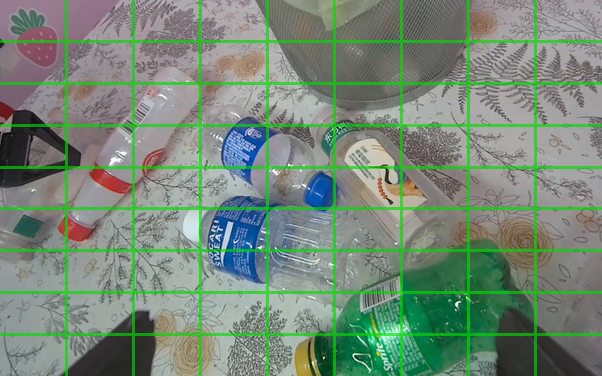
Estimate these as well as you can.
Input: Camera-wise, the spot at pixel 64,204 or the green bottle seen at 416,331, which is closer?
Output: the green bottle seen at 416,331
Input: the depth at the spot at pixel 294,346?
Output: roughly 307 millimetres
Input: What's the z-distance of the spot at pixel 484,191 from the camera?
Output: roughly 303 millimetres
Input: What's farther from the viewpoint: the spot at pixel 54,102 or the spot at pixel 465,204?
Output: the spot at pixel 54,102
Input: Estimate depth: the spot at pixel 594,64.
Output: roughly 312 millimetres
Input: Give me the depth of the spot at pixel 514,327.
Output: roughly 89 millimetres
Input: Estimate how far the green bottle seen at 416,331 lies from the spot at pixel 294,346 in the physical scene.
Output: roughly 117 millimetres
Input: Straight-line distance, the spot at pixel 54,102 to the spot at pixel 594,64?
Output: roughly 721 millimetres
